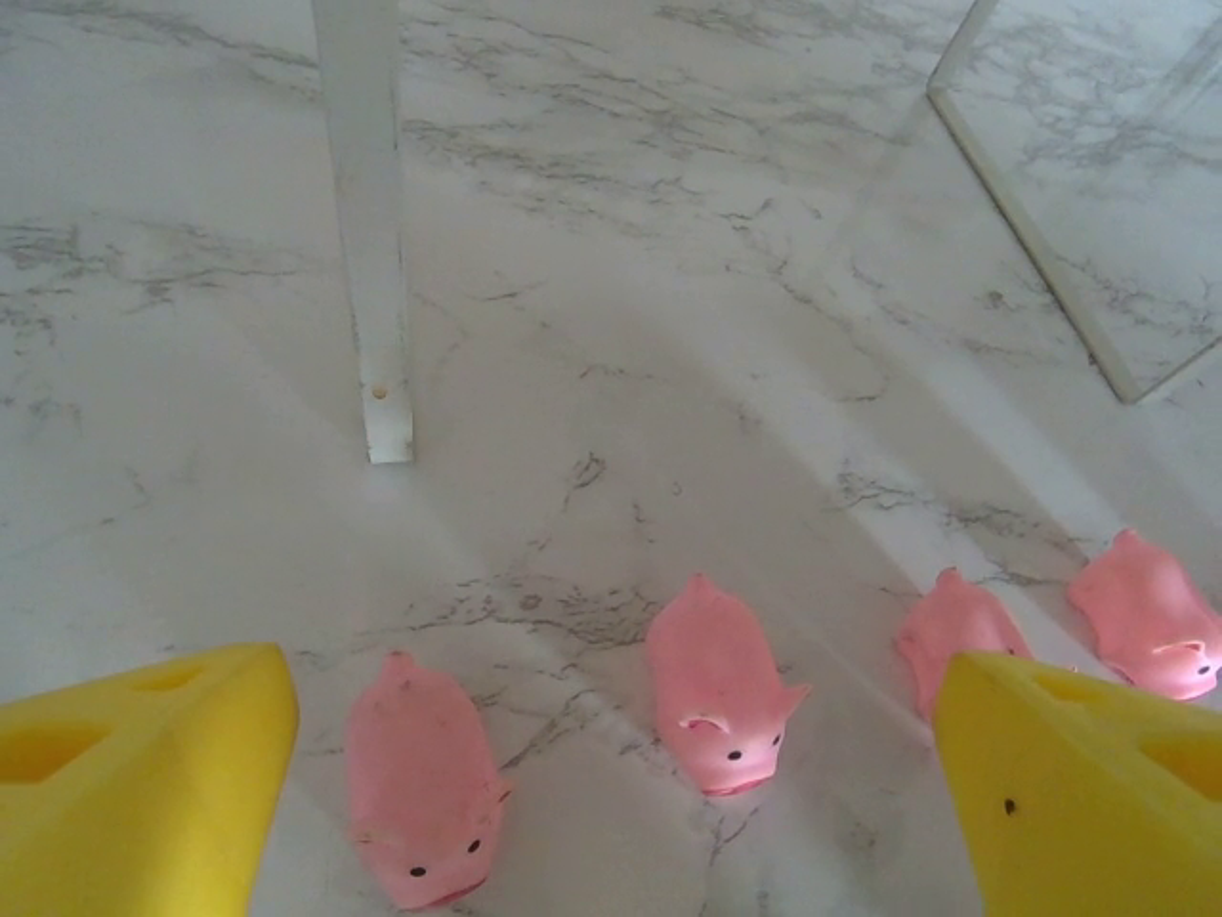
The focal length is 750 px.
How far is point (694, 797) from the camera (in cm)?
18.0
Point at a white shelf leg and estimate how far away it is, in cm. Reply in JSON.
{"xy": [358, 29], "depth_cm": 10.9}
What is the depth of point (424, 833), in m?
0.142
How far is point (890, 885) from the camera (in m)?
0.179
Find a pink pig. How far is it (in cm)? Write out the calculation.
Pixel: (426, 788)
Edges: (348, 784), (498, 777)
Apparent span = √((498 − 348)² + (784 − 777)²) = 150 px
True span ≈ 3.0 cm
Distance from the camera = focal length × true span / apparent span = 750 × 3.0 / 150 = 15.0 cm
